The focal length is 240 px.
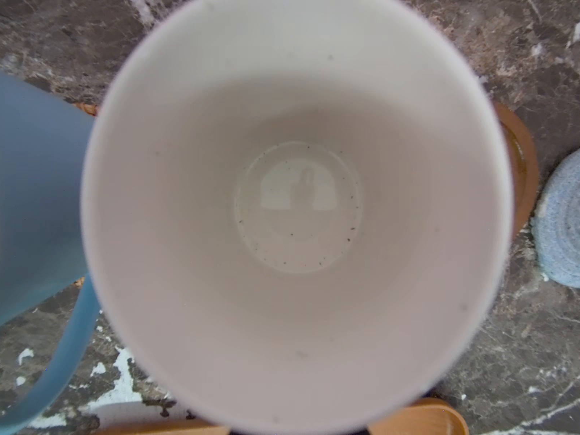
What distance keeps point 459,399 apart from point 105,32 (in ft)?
1.19

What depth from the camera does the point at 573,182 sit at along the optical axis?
17.8 centimetres

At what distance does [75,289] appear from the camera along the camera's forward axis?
169 mm

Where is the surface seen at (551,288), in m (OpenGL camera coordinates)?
(0.219, -0.055, -0.197)

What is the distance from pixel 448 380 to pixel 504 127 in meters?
0.19

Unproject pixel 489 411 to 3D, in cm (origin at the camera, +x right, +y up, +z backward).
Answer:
(17.7, -16.0, -21.0)

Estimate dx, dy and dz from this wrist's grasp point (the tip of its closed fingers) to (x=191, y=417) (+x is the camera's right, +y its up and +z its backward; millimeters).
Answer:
(-76, -91, -93)

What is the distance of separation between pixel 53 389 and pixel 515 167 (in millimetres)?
277

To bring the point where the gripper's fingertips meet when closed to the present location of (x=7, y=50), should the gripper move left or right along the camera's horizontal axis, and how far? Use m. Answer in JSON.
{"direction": "left", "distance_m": 0.166}

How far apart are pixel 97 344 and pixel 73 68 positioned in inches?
6.67

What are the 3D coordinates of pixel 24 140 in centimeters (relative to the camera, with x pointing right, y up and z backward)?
(-7.3, 2.0, -6.9)

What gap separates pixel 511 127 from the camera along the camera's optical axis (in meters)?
0.16

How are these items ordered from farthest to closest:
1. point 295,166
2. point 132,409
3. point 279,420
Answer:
point 132,409
point 295,166
point 279,420

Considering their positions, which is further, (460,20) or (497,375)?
(497,375)

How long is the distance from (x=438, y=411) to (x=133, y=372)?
9.54 inches

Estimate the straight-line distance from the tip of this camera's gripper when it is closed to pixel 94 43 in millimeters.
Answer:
198

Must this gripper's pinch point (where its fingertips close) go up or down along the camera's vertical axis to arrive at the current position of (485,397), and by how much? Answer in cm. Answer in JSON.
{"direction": "down", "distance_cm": 9.6}

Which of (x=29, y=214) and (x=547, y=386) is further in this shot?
(x=547, y=386)

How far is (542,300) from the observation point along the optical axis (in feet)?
0.65

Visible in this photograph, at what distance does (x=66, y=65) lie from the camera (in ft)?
0.49

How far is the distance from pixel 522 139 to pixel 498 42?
65 mm

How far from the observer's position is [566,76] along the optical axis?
17.2 cm

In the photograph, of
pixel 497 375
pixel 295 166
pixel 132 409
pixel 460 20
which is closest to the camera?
pixel 295 166

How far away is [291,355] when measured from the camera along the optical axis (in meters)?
0.07

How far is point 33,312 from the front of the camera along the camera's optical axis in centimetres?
16.9

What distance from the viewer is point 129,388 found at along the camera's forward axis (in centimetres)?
18.1

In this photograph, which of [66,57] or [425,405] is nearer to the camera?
[66,57]
